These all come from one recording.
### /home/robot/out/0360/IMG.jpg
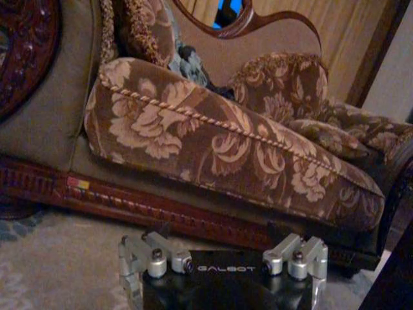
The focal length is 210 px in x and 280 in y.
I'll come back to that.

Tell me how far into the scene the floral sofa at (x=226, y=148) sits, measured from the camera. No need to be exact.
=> The camera is 652mm from the floral sofa at (x=226, y=148).
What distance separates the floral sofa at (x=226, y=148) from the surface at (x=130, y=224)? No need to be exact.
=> 451mm or so.
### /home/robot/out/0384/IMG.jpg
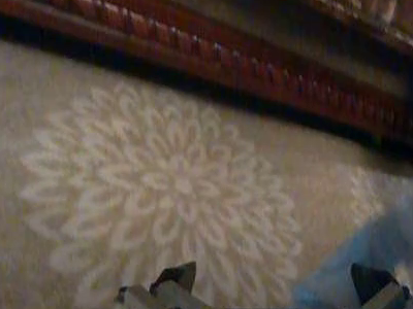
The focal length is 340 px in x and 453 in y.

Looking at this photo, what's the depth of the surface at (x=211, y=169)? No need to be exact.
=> The surface at (x=211, y=169) sits about 624mm away.
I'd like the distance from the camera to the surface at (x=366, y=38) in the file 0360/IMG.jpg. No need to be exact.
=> Approximately 2574mm.
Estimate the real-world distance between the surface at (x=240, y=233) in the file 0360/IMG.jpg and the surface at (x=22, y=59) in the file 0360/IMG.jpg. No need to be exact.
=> Around 792mm.
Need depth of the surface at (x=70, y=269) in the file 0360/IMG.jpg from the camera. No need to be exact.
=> 586mm, roughly.
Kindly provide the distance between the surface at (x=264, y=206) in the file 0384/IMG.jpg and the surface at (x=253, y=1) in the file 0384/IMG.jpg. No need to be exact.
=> Close to 286mm.
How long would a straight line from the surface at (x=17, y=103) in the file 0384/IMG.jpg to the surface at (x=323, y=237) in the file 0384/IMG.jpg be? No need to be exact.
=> Around 544mm.
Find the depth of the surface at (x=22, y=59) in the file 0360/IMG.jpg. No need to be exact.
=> Somewhere near 495mm.
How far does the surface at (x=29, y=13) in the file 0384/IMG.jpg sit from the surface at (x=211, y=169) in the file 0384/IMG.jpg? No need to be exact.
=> Looks like 334mm.
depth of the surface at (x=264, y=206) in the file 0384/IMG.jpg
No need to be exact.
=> Its depth is about 616mm.
